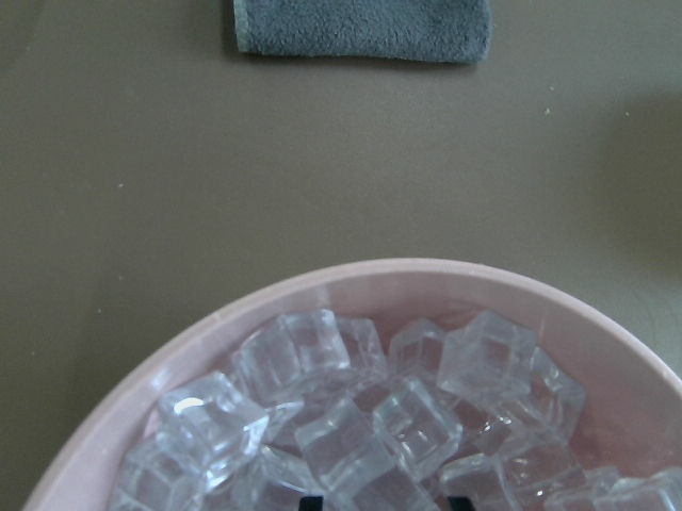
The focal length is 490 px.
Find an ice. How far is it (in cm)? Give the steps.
Pixel: (422, 431)
Endpoints: (393, 451), (438, 406)
Apparent span = √((438 - 393)² + (451 - 406)²) = 64 px
Actual span ≈ 2.2 cm
Distance from the camera = focal length · actual span / apparent span = 490 · 2.2 / 64 = 16.8 cm
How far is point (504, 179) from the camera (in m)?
0.247
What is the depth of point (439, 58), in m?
0.240
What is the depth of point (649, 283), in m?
0.252
